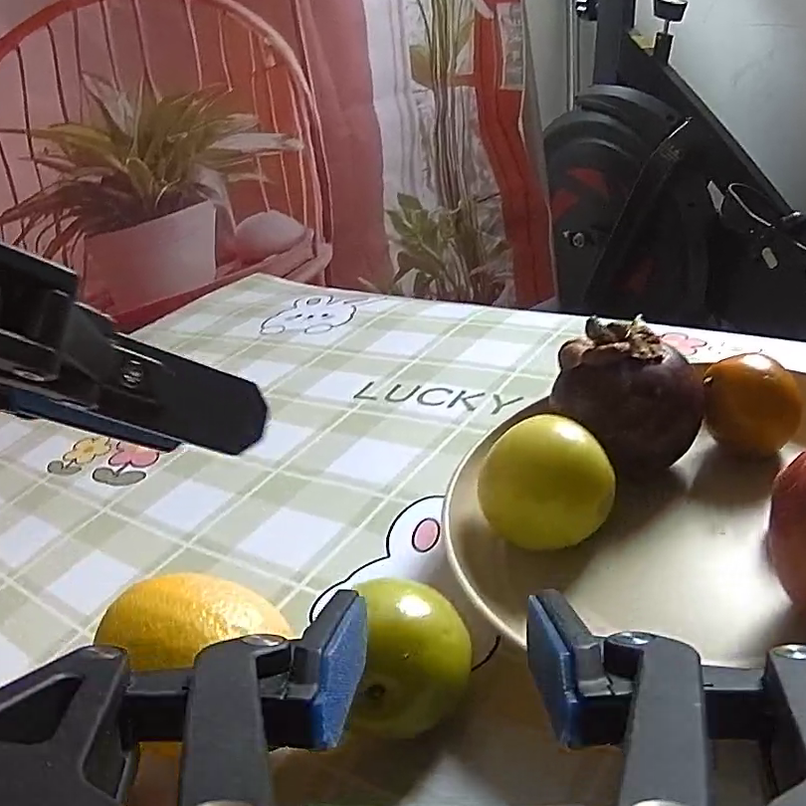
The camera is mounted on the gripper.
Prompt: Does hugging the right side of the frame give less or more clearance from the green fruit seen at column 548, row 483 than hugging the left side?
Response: less

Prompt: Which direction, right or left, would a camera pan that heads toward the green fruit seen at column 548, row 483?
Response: right

